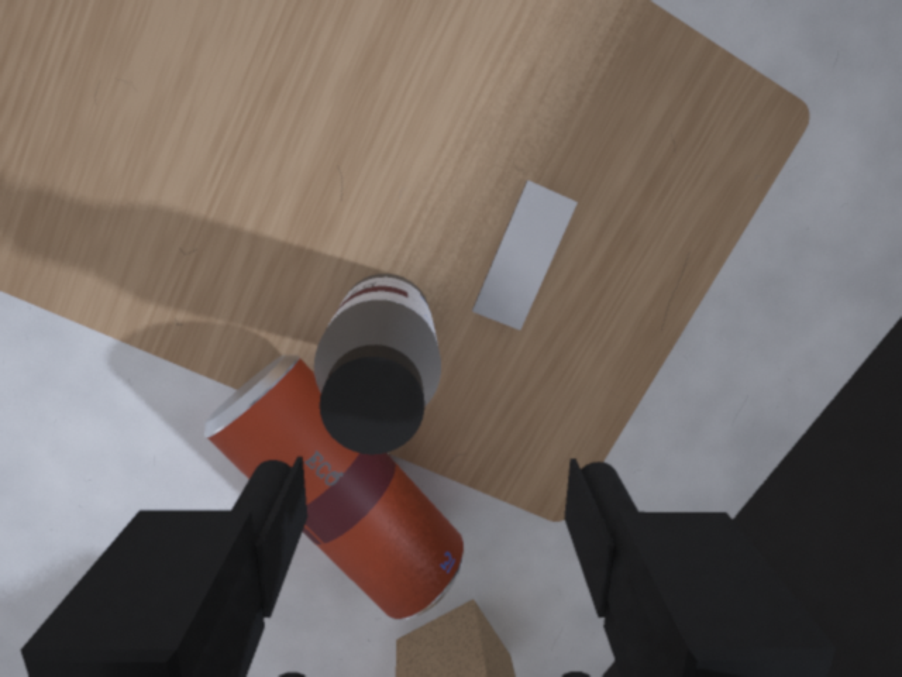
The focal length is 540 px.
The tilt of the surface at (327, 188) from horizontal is 0 degrees.
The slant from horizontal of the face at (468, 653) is 90 degrees.
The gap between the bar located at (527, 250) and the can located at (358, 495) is 77 millimetres.
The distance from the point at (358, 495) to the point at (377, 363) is 109 millimetres.
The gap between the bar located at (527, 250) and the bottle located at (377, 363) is 21 millimetres.
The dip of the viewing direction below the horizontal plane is 75 degrees.
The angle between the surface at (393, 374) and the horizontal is 0 degrees.
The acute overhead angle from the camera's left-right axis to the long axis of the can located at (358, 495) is 52 degrees.
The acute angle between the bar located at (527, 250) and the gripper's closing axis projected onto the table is 69 degrees.
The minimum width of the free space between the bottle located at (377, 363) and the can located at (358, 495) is 17 millimetres.
